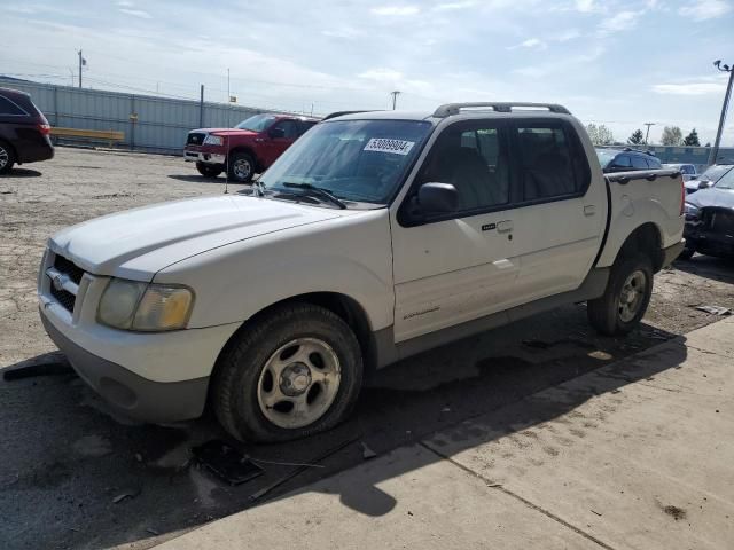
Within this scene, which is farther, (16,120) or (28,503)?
(16,120)

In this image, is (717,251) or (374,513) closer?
(374,513)

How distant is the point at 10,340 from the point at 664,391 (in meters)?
4.77

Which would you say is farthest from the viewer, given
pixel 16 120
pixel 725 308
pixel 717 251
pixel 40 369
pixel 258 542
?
pixel 16 120

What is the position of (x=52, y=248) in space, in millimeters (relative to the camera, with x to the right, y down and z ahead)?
(-1869, -160, 3609)

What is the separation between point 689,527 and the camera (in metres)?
2.82

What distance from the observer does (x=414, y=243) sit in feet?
11.8

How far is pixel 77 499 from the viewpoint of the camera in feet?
9.20

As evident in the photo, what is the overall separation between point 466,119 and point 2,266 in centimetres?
502

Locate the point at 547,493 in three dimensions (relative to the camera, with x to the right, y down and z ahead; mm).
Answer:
(896, 1084, 3016)

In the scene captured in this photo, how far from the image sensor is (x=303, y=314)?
126 inches

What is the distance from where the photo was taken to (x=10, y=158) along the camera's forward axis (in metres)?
13.1

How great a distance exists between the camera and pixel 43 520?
2637mm

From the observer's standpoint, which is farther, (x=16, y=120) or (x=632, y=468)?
(x=16, y=120)

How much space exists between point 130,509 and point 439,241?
2.19 meters

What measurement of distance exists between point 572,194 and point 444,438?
7.22ft

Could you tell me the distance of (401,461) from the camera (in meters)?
3.25

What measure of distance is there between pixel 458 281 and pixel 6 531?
8.76 feet

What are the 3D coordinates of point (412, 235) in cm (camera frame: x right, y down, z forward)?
(27, -23, 358)

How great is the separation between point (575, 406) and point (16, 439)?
11.0 feet

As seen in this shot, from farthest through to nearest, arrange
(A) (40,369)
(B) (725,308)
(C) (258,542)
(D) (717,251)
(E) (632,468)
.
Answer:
(D) (717,251) → (B) (725,308) → (A) (40,369) → (E) (632,468) → (C) (258,542)

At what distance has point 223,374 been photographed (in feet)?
10.0

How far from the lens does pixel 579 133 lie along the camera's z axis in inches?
190
